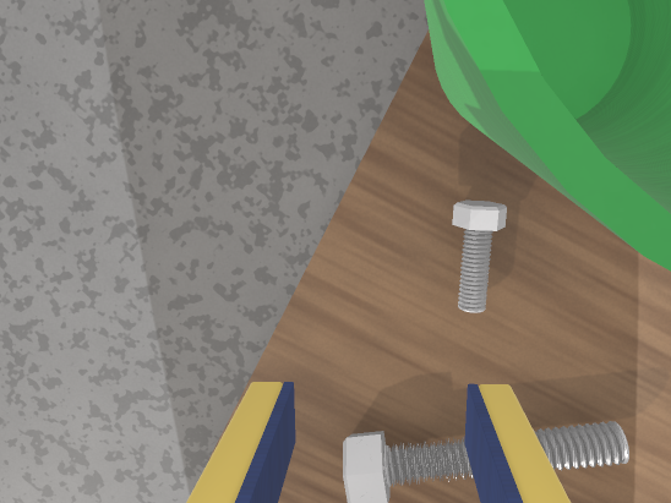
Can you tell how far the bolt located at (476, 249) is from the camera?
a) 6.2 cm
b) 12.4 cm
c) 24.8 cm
b
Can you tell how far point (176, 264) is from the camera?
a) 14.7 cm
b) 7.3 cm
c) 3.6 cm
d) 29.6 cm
a
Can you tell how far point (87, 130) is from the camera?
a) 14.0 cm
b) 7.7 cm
a
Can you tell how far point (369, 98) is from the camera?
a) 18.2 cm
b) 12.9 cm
b
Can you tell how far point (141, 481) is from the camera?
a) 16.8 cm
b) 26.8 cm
a
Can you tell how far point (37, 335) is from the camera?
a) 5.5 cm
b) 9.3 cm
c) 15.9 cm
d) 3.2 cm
c
